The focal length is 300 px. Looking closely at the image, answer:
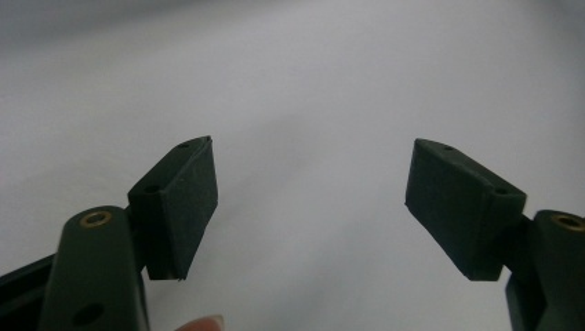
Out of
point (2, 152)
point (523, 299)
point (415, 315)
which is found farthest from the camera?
point (415, 315)

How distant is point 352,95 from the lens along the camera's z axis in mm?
193

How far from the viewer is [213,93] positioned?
157mm

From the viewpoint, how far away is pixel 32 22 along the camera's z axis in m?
0.135

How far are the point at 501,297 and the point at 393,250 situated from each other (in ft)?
0.268

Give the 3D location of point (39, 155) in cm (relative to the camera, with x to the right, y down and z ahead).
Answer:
(-10.1, -0.4, 11.9)

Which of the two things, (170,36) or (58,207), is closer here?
(58,207)

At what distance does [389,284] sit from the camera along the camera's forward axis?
15.7cm

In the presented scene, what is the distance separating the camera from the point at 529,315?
0.206ft

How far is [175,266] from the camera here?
75 mm

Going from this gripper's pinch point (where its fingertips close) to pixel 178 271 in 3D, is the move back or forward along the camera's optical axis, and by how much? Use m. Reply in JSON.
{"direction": "back", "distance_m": 0.032}

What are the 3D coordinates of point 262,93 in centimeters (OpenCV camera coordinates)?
(-1.7, -4.1, 16.8)

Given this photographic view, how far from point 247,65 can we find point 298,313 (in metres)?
0.132

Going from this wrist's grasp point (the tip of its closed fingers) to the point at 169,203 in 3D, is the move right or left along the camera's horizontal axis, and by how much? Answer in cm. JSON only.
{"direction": "left", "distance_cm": 3.4}

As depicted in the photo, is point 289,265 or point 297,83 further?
point 297,83

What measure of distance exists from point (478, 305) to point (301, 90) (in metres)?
0.164

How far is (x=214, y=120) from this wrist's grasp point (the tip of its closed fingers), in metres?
0.065

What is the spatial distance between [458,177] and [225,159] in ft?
0.335

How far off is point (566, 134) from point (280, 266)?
30.2 centimetres

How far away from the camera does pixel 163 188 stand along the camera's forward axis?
0.070 meters

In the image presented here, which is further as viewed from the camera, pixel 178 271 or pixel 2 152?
pixel 2 152

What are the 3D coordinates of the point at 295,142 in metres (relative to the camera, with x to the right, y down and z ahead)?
(0.002, -0.013, 0.165)

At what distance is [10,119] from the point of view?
0.119m

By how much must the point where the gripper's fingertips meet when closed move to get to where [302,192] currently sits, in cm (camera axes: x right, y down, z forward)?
(0.1, 1.9, 4.9)

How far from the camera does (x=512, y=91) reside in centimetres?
26.5

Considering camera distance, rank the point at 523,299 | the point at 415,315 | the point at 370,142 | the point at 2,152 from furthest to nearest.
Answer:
the point at 370,142, the point at 415,315, the point at 2,152, the point at 523,299

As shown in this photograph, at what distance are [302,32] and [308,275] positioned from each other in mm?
149
